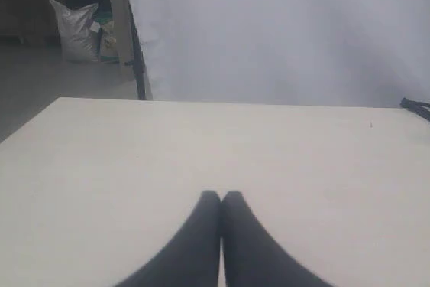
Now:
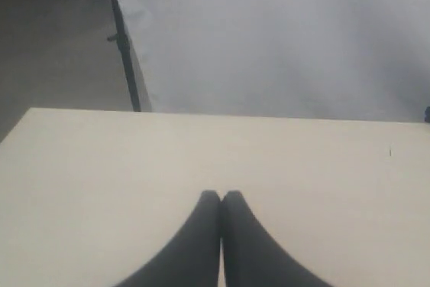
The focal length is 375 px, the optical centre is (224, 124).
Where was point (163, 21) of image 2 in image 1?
[172, 36]
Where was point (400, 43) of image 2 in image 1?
[375, 48]
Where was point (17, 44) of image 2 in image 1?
[31, 101]
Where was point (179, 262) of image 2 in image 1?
on the gripper
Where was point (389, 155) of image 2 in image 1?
[369, 127]
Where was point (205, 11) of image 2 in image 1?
[208, 25]
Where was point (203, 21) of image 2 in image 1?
[206, 34]
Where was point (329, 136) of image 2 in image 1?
[317, 117]
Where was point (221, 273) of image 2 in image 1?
on the gripper
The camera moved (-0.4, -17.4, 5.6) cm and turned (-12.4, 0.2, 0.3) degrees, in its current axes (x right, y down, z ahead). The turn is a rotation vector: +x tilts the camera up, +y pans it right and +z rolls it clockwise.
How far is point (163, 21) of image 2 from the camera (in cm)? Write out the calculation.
Match in image 1: (172, 36)
Lens distortion: small
With the camera's turn undone = (172, 36) rotated by (12.4, -0.2, -0.3) degrees = (166, -55)
Disparity in y = -55 - 21 = -76 px
Pixels from centre = -55 - 124 = -179 px
Depth = (focal length * move down - pixels from centre * move ahead) / disparity = (375 * (-17.4) - (-179) * 5.6) / (-76) = (-6525 - (-1002.4)) / (-76) = -5522.6 / (-76) = 72.7 cm
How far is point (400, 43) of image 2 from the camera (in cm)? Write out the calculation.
Match in image 1: (375, 48)
Lens distortion: small
With the camera's turn undone = (375, 48) rotated by (12.4, -0.2, -0.3) degrees = (384, -43)
Disparity in y = -43 - 43 = -86 px
Pixels from centre = -43 - 124 = -167 px
Depth = (focal length * move down - pixels from centre * move ahead) / disparity = (375 * (-17.4) - (-167) * 5.6) / (-86) = (-6525 - (-935.2)) / (-86) = -5589.8 / (-86) = 65.0 cm
